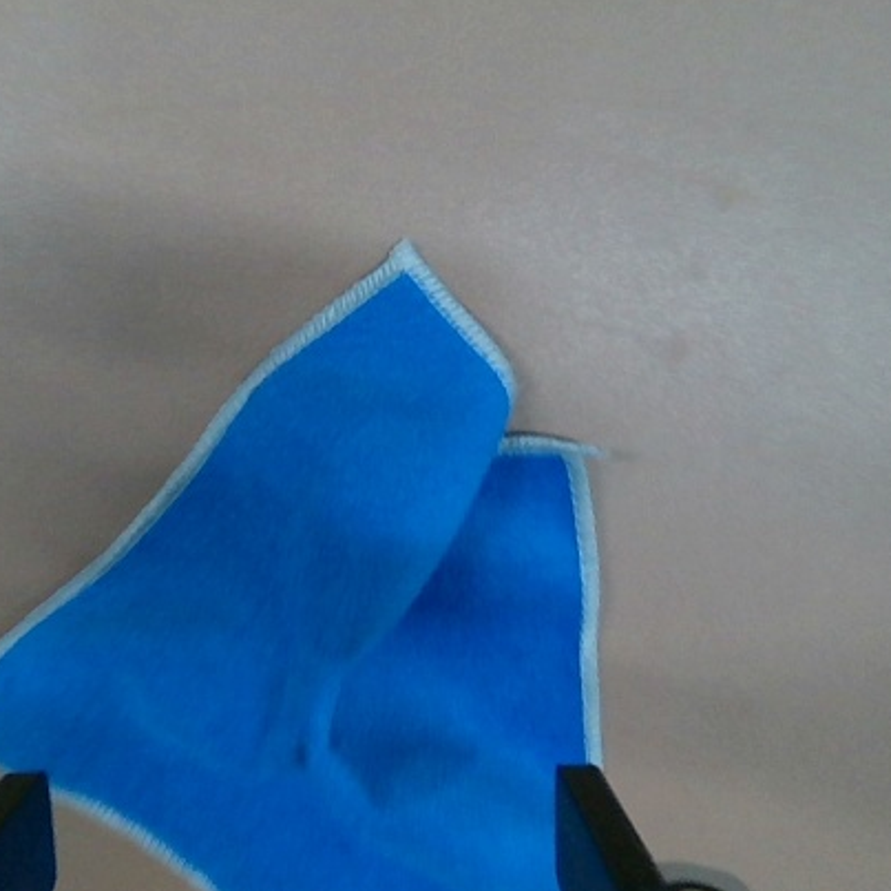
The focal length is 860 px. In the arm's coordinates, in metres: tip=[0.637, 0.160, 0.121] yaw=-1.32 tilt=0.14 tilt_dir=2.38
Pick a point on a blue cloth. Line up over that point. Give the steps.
Blue cloth: at (317, 684)
Going straight down, the gripper lands at: (363, 602)
Offset right in the picture ≈ -0.016 m
Offset up in the picture ≈ -0.029 m
Picture right, in the arm's axes = (cos(yaw), sin(yaw)) = (cos(-1.32), sin(-1.32)) = (0.248, -0.969)
Picture up, in the arm's axes = (-sin(yaw), cos(yaw)) = (0.969, 0.248)
Move = offset right × picture right + offset up × picture up = -0.016 × (0.248, -0.969) + (-0.029) × (0.969, 0.248) = (-0.032, 0.008) m
New position = tip + move = (0.637, 0.160) + (-0.032, 0.008) = (0.605, 0.168) m
Length of the move = √((-0.032)² + 0.008²) = 0.033 m
Lined up already (within 0.02 m)? 0.033 ≥ 0.02, so no
